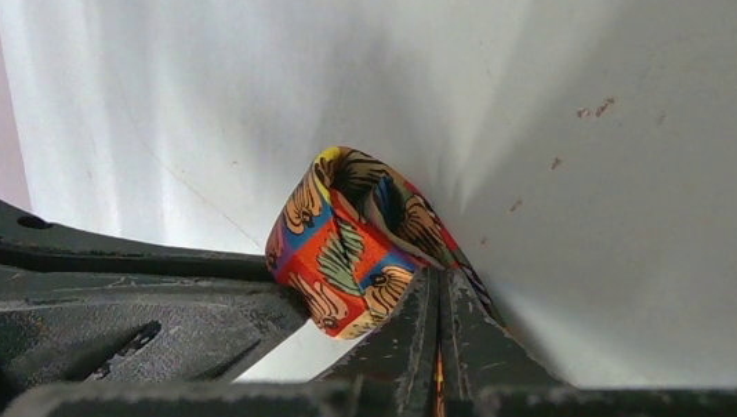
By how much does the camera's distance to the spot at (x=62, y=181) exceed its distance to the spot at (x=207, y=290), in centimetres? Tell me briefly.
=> 29.3cm, approximately.
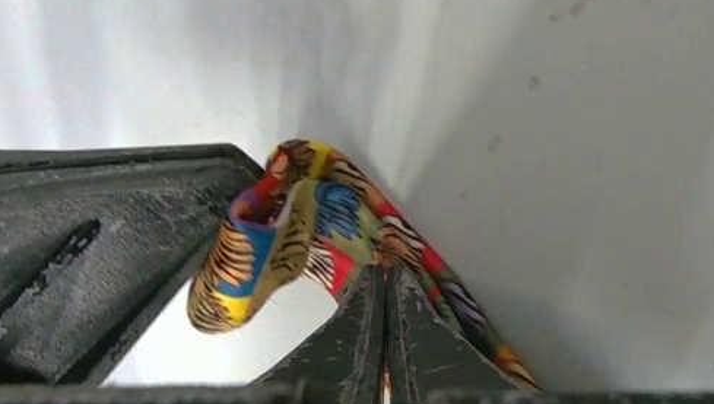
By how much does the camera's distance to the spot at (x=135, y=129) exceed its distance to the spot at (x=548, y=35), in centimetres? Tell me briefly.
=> 14.1cm, approximately.
